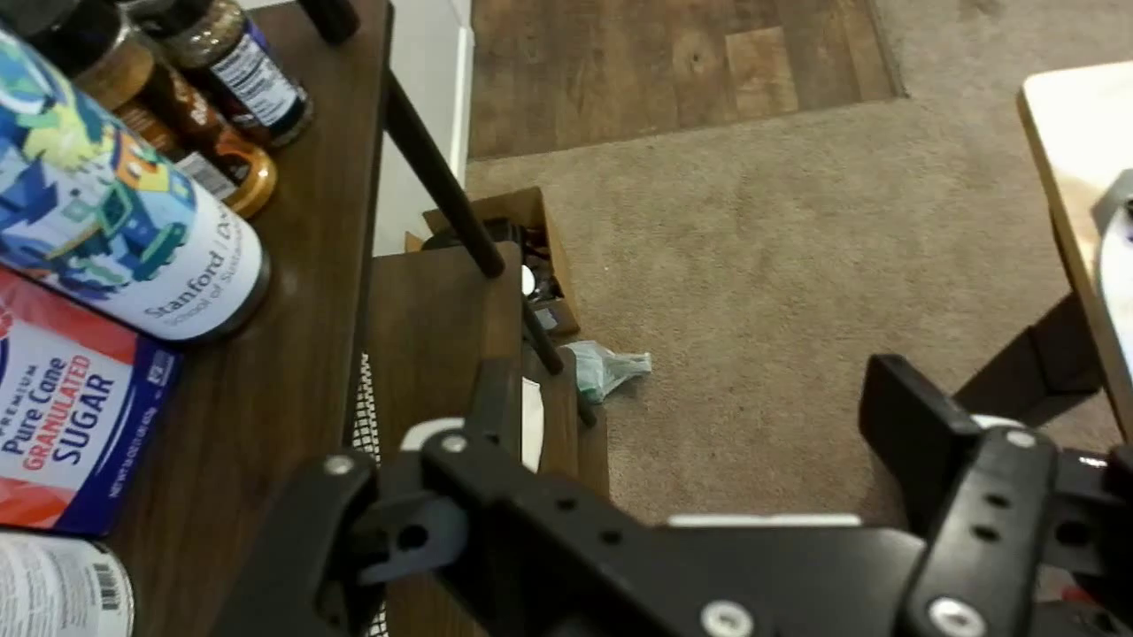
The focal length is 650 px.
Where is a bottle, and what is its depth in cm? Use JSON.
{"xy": [119, 233], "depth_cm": 27.9}
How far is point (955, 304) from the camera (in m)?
1.45
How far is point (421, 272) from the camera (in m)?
0.79
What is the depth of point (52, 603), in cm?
26.5
